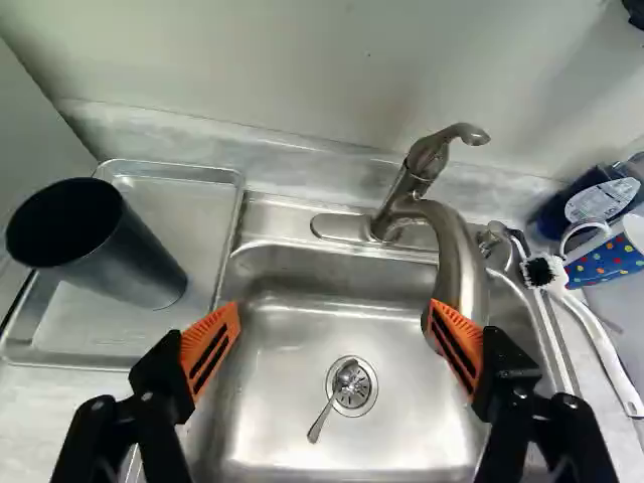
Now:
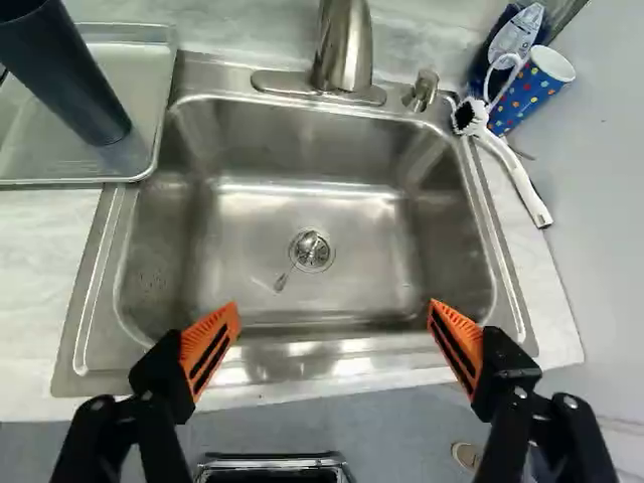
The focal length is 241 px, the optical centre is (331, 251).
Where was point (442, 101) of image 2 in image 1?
[509, 246]
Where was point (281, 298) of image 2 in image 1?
[314, 449]
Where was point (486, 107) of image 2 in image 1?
[563, 263]
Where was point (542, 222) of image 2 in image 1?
[634, 412]
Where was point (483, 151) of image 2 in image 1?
[560, 309]
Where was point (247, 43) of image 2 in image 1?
[310, 185]
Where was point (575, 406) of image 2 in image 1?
on the gripper
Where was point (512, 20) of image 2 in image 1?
[599, 186]
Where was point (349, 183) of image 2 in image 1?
[396, 306]
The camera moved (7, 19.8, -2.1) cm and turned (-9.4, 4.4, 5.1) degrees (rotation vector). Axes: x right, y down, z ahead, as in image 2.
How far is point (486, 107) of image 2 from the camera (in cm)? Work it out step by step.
Match in image 1: (563, 263)
Lens distortion: small
Corrected for the turn = (563, 263) rotated by (9.4, -4.4, -5.1) degrees = (531, 205)
Parallax in y = 205 - 107 = 98 px
Pixels from centre = 205 - 251 = -46 px
Depth = (focal length · move down - pixels from centre · move ahead) / parallax = (241 · 19.8 - (-46) · (-2.1)) / 98 = (4771.8 - 96.6) / 98 = 4675.2 / 98 = 47.7 cm
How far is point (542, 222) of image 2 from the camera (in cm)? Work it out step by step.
Match in image 1: (634, 412)
Lens distortion: too large to triangulate
Depth ≈ 43.6 cm
